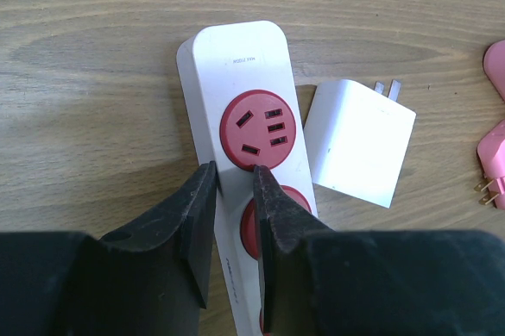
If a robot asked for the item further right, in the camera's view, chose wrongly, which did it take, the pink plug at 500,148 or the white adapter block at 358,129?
the white adapter block
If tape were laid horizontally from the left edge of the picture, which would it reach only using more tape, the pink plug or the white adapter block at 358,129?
the pink plug
